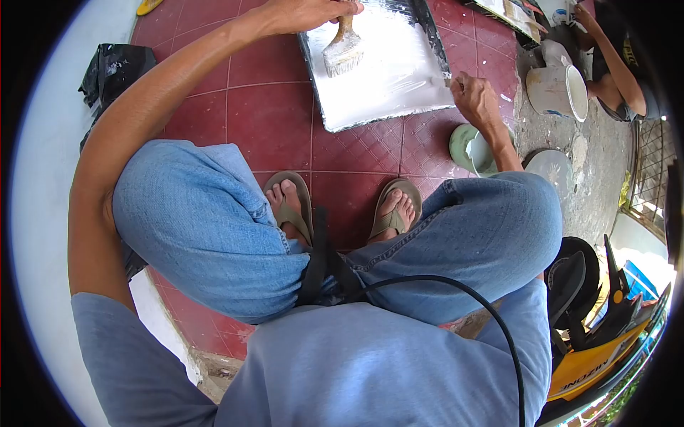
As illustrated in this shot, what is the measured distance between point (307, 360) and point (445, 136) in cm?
51.1

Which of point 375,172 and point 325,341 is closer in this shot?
point 325,341

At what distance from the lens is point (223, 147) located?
0.739ft

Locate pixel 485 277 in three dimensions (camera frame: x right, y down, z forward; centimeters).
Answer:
(12.1, 5.5, 16.0)

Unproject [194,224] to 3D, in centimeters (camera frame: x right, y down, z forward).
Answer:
(-11.3, 0.7, 13.2)

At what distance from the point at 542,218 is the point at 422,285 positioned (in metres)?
0.139

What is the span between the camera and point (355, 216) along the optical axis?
522mm

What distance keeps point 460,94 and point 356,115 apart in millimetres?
196

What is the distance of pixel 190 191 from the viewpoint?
129mm

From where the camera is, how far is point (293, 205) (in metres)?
0.460

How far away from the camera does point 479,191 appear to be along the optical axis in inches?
6.65

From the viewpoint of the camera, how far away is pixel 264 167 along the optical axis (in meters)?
0.454

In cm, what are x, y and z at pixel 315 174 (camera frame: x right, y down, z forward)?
(-7.3, -8.9, 47.6)

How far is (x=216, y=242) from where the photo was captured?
15.3 cm

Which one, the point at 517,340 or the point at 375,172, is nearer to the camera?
the point at 517,340

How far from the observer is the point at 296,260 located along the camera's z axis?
0.825ft

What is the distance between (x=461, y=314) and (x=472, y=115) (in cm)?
28.3

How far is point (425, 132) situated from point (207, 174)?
45.0cm

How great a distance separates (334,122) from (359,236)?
0.285m

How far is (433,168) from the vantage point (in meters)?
0.493
